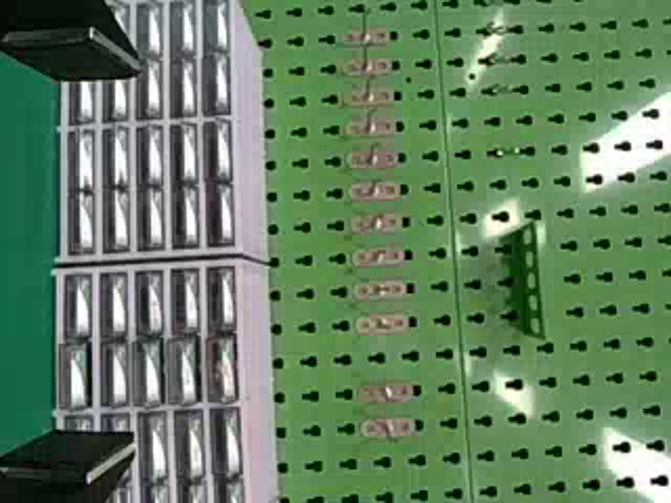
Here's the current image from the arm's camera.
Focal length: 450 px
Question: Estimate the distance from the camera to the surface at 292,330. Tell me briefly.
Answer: I'd estimate 67.2 cm.

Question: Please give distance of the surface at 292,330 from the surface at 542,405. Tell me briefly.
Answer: Looks like 37.9 cm.

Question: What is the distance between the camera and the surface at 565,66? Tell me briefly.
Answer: 68.3 cm from the camera.

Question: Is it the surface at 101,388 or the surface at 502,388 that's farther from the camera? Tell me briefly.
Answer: Looks like the surface at 502,388.

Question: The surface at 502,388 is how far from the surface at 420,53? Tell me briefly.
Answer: They're about 52.4 cm apart.

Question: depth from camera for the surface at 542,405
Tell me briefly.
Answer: That's 63.3 cm.

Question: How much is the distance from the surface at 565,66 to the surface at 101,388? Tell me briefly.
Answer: That's roughly 78.0 cm.

